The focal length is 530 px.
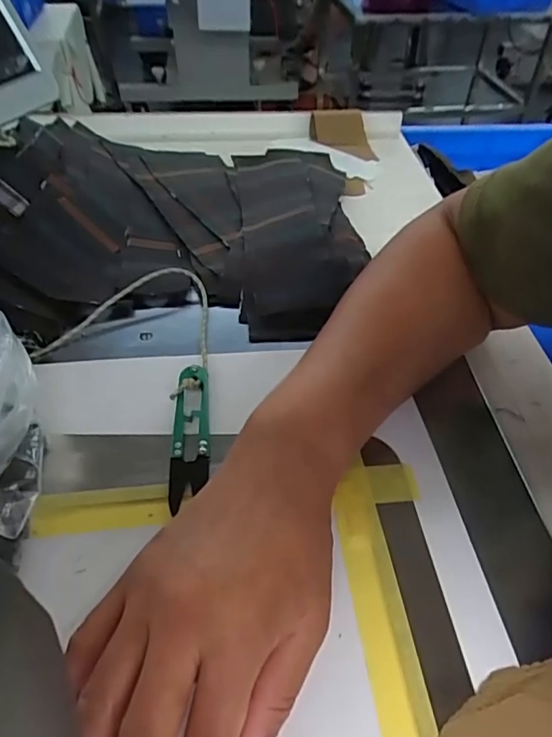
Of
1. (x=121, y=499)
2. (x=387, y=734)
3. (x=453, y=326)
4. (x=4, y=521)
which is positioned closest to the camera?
(x=387, y=734)

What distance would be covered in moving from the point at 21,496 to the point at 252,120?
21.30 inches

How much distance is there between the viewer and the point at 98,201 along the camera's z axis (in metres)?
0.483

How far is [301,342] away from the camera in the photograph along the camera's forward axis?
37.8 centimetres

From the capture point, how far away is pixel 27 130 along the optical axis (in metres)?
0.476

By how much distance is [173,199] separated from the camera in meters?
0.522

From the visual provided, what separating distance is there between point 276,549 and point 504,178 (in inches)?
9.65

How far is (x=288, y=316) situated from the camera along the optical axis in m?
0.389

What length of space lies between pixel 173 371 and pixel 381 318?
0.144 meters

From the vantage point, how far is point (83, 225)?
45.4cm

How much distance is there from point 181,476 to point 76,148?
0.373 m

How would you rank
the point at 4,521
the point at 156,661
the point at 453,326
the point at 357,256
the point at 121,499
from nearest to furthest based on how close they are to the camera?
the point at 156,661, the point at 4,521, the point at 121,499, the point at 453,326, the point at 357,256

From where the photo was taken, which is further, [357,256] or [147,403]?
[357,256]

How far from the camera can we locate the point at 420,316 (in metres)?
0.318

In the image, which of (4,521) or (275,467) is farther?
(4,521)

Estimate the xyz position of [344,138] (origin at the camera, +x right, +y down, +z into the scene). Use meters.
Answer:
(0.083, -0.278, 0.651)

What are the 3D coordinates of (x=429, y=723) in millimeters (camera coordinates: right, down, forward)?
(65, 150, 216)

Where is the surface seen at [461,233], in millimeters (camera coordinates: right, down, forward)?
(115, -84, 328)

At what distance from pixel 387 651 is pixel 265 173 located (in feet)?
1.531

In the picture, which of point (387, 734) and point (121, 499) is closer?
point (387, 734)

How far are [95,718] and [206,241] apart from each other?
0.369 meters

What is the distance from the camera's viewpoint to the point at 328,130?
0.648 metres

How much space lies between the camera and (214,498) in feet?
0.784
